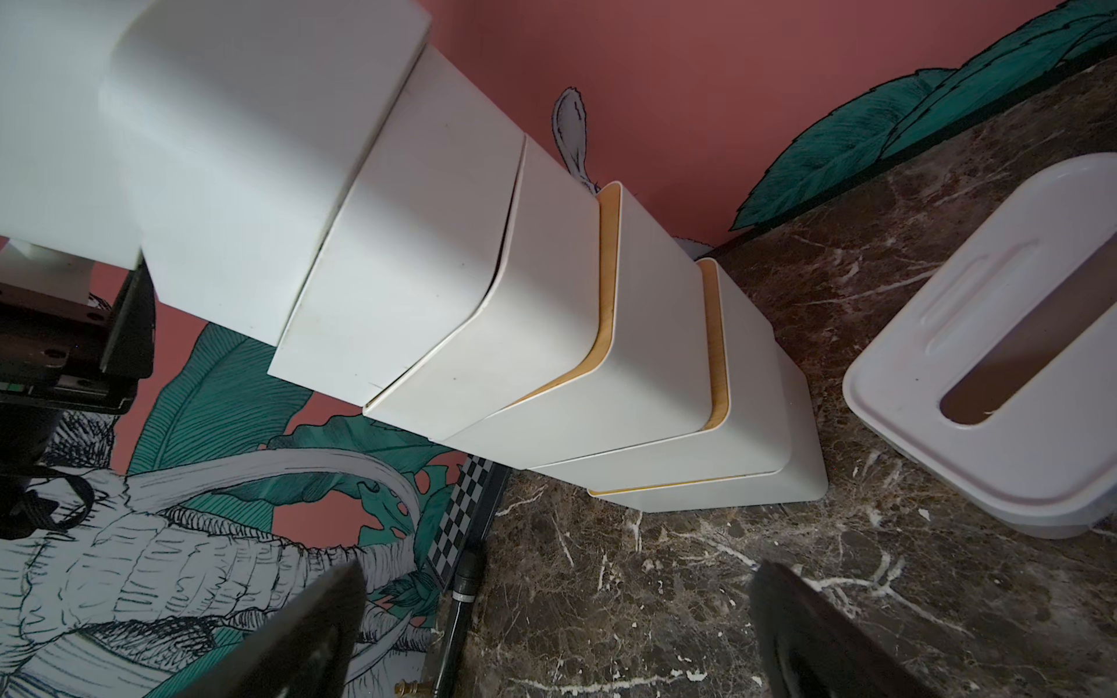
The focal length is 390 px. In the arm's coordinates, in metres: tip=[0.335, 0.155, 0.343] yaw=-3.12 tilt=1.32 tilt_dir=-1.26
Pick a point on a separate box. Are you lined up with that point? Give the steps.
Separate box: pixel (634, 396)
Where the gripper would land if lowered straight down: (924, 679)
Gap right in the picture ≈ -0.021 m
Gap up in the picture ≈ 0.101 m
Picture right, in the arm's axes = (cos(yaw), sin(yaw)) = (cos(-3.12), sin(-3.12)) = (-1.000, -0.022)
Picture up, in the arm's axes = (-sin(yaw), cos(yaw)) = (0.022, -1.000)
Move = gap right * picture right + gap up * picture up = -0.021 * (-1.000, -0.022) + 0.101 * (0.022, -1.000) = (0.023, -0.101) m
Target = tip + move = (0.335, 0.155) + (0.023, -0.101) = (0.358, 0.054) m
Distance to move = sqrt(0.023^2 + (-0.101)^2) = 0.104 m
Lined up (within 0.02 m)? 0.104 >= 0.02, so no
